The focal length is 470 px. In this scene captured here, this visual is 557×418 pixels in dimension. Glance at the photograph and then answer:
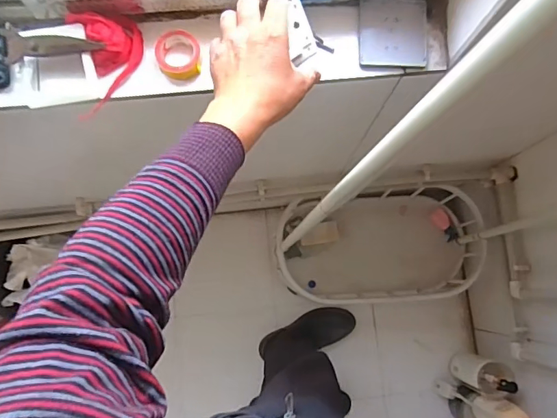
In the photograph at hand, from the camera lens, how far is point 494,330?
50.47 inches

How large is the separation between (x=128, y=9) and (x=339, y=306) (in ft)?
3.498

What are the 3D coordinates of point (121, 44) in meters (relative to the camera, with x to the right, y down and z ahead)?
(-0.187, -0.196, 0.574)

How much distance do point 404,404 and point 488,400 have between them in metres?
0.271

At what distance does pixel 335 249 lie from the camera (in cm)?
146.1

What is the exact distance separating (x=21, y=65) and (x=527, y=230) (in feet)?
3.569

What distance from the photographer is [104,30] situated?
0.565 m

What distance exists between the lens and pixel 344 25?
61.5 centimetres

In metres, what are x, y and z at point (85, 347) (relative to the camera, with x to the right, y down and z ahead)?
(-0.108, 0.078, 0.266)

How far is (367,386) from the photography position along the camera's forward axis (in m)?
1.440

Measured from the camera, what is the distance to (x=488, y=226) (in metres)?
1.248

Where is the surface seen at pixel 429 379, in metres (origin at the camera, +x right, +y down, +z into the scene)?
(0.472, 0.532, 1.418)

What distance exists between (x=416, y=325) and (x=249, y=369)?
1.794ft

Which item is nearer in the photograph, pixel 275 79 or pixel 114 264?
pixel 114 264

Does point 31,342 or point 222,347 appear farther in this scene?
point 222,347

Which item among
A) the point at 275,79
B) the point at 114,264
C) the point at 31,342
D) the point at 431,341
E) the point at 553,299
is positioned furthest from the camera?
the point at 431,341

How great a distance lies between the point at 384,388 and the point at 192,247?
48.95 inches

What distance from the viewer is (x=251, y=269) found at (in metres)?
1.499

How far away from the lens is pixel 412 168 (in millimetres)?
1134

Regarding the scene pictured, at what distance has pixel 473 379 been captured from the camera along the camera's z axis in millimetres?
1329

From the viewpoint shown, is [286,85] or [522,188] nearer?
[286,85]

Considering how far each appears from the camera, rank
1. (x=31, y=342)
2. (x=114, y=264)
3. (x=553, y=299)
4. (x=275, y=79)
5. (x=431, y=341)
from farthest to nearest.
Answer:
(x=431, y=341)
(x=553, y=299)
(x=275, y=79)
(x=114, y=264)
(x=31, y=342)

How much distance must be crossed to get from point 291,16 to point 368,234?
1.010m
